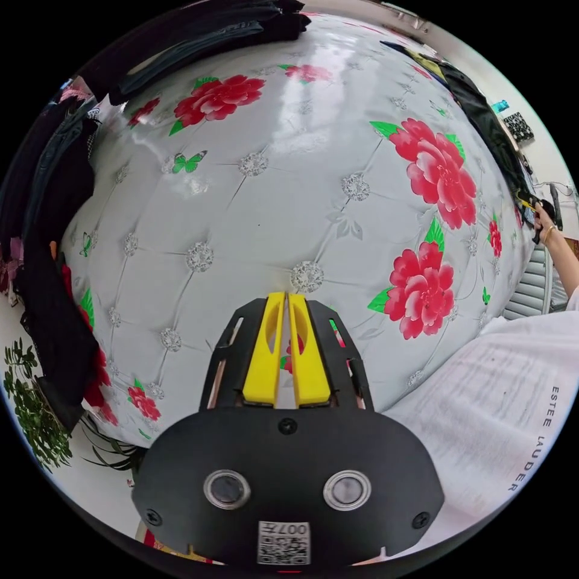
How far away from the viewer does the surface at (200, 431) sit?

0.041 metres

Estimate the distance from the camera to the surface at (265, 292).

0.177 metres

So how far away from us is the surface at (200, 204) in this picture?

0.161 metres

